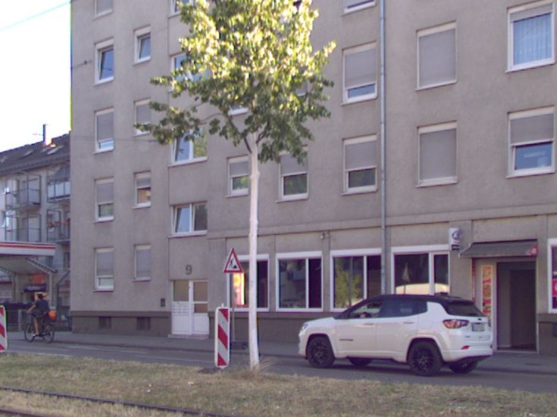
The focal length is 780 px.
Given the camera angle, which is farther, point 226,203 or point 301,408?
point 226,203

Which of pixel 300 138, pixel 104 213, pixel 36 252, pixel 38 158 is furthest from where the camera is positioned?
pixel 38 158

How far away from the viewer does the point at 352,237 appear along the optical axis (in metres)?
23.7

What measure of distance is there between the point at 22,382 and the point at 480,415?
26.1 ft

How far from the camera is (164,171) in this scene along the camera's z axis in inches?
1137

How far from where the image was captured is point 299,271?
2986 centimetres

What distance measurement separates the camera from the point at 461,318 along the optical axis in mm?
15265

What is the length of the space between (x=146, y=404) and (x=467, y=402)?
4.26 metres

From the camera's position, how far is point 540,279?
66.2 ft

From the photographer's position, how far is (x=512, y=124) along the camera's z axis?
69.1 feet

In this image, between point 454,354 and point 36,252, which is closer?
point 454,354

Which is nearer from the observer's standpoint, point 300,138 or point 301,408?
point 301,408

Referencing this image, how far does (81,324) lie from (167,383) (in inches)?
777

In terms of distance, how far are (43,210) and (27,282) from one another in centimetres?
575

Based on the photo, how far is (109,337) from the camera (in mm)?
30007

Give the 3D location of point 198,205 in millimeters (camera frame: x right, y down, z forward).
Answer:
(-2872, -83, 27972)

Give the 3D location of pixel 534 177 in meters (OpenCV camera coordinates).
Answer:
(6.51, -0.73, 20.50)

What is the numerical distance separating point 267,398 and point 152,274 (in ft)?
61.4

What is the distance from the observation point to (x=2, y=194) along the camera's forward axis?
6366 centimetres

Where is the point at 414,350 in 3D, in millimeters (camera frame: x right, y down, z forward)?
(2736, 2799, 15717)

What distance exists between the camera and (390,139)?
76.1 ft

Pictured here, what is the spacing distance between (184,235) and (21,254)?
88.3 feet

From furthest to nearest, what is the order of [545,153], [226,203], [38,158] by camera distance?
[38,158] → [226,203] → [545,153]
